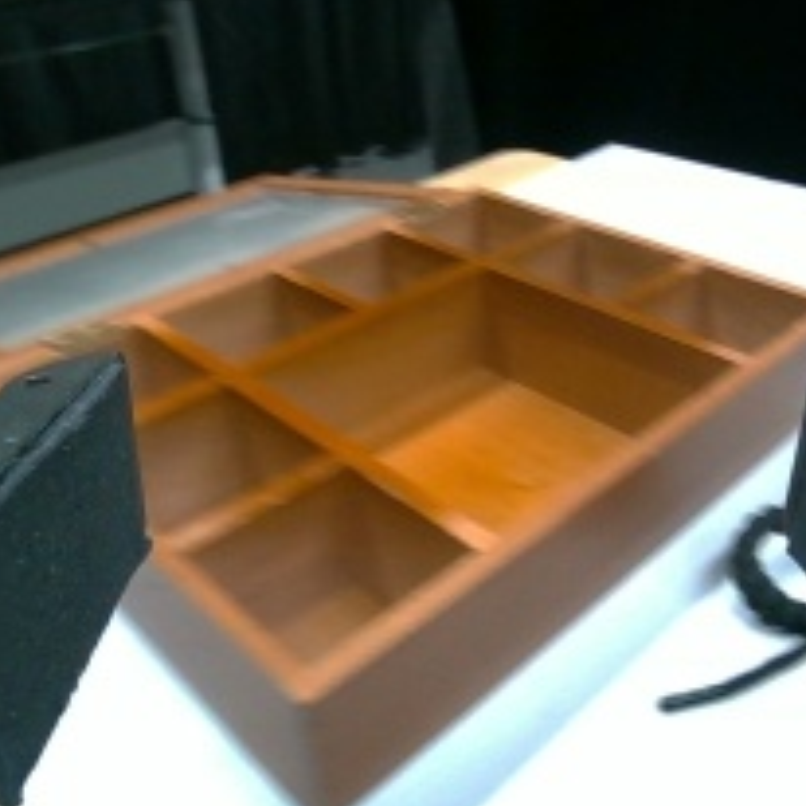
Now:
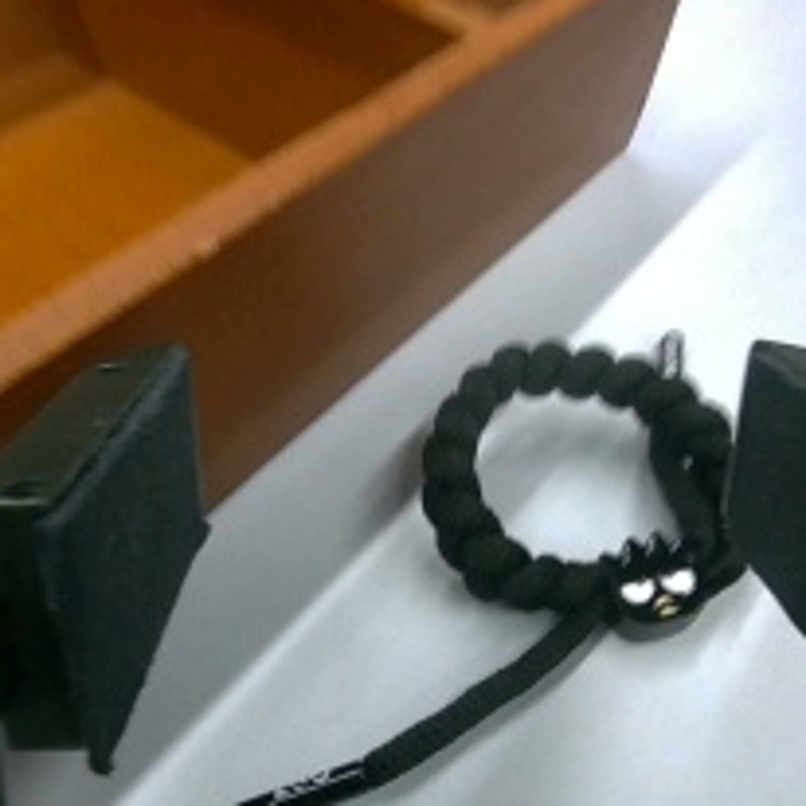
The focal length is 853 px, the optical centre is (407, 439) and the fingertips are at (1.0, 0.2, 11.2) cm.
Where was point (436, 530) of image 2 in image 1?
[741, 592]
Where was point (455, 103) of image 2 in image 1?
[738, 394]
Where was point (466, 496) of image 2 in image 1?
[757, 568]
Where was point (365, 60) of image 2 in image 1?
[682, 375]
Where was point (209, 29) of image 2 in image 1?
[587, 358]
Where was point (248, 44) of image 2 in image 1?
[610, 365]
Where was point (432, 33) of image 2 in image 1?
[718, 361]
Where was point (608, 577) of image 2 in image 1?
out of view
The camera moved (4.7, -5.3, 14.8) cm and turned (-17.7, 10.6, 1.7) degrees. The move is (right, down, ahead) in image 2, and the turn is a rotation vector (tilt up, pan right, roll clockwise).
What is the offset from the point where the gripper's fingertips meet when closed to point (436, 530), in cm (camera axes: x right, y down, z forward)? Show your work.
Match in image 1: (741, 592)
Lens distortion: small
Without the rotation = (741, 592) rotated by (17.7, -10.6, -1.7) degrees = (567, 317)
Parallax in y = 317 − 530 = -213 px
Pixels from centre = 317 − 439 = -122 px
Depth = (focal length × move down − pixels from centre × move ahead) ÷ parallax = (853 × (-5.3) − (-122) × 14.8) ÷ (-213) = (-4520.9 − (-1805.6)) ÷ (-213) = -2715.3 ÷ (-213) = 12.7 cm
Right of the camera = (x − centre x) × depth ÷ focal length = (436 − 407) × 12.7 ÷ 853 = 0.4 cm
Down from the camera = (y − centre y) × depth ÷ focal length = (530 − 439) × 12.7 ÷ 853 = 1.4 cm
From the fingertips = (right, down, depth) − fingertips = (0.4, 1.4, 12.7) − (1.0, 0.2, 11.2) = (-0.6, 1.2, 1.5) cm
Between the fingers? maybe
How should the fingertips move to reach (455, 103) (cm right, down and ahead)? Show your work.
Match in image 1: (738, 394)
Lens distortion: small
Without the rotation = (738, 394) rotated by (17.7, -10.6, -1.7) degrees = (576, 118)
Parallax in x = 576 − 455 = 121 px
Pixels from centre = 576 − 407 = 169 px
Depth = (focal length × move right − pixels from centre × move ahead) ÷ parallax = (853 × 4.7 − 169 × 14.8) ÷ 121 = (4009.1 − 2501.2) ÷ 121 = 1507.9 ÷ 121 = 12.5 cm
Right of the camera = (x − centre x) × depth ÷ focal length = (455 − 407) × 12.5 ÷ 853 = 0.7 cm
Down from the camera = (y − centre y) × depth ÷ focal length = (103 − 439) × 12.5 ÷ 853 = -4.9 cm
From the fingertips = (right, down, depth) − fingertips = (0.7, -4.9, 12.5) − (1.0, 0.2, 11.2) = (-0.3, -5.1, 1.3) cm
Between the fingers? no
